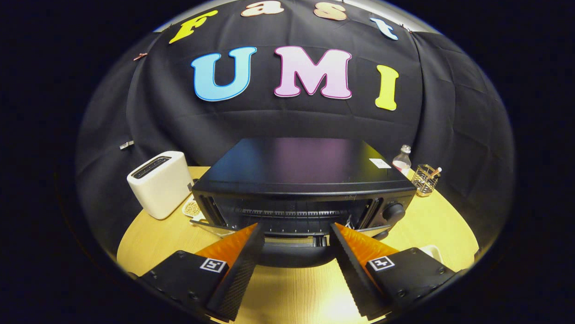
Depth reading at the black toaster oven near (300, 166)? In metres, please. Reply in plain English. Depth: 0.227 m.
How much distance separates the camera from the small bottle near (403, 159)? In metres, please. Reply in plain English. 0.358 m from the camera.
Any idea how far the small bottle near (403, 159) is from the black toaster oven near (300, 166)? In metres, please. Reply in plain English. Approximately 0.350 m.
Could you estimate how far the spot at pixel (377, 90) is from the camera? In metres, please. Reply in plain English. It's about 0.620 m away.
